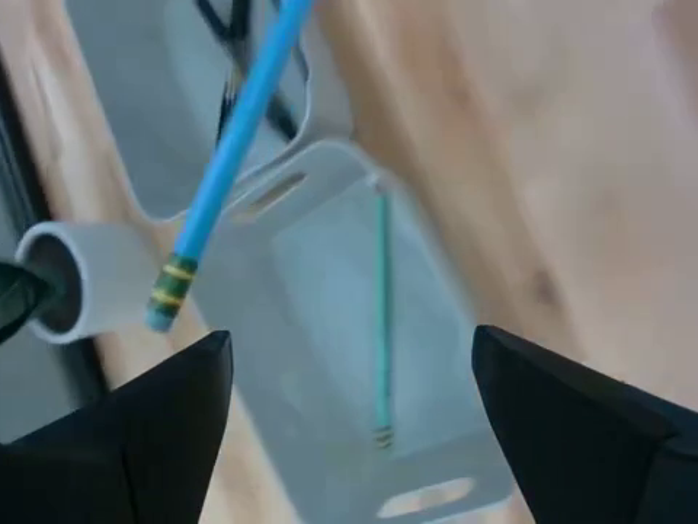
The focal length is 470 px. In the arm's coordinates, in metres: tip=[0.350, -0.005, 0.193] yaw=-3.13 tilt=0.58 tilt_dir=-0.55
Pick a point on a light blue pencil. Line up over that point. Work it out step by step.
Light blue pencil: pixel (172, 286)
Spot straight below the gripper: (488, 283)
Gap right in the image ≈ -0.038 m
Gap up in the image ≈ 0.014 m
Image right, in the arm's axes = (cos(yaw), sin(yaw)) = (cos(-3.13), sin(-3.13)) = (-1.000, -0.012)
Image up, in the arm's axes = (-sin(yaw), cos(yaw)) = (0.012, -1.000)
Move = gap right × image right + gap up × image up = -0.038 × (-1.000, -0.012) + 0.014 × (0.012, -1.000) = (0.038, -0.014) m
Target = tip + move = (0.350, -0.005) + (0.038, -0.014) = (0.388, -0.019) m
Distance to move = √(0.038² + (-0.014)²) = 0.040 m
Lined up to begin with (within 0.02 m)? 0.040 ≥ 0.02, so no
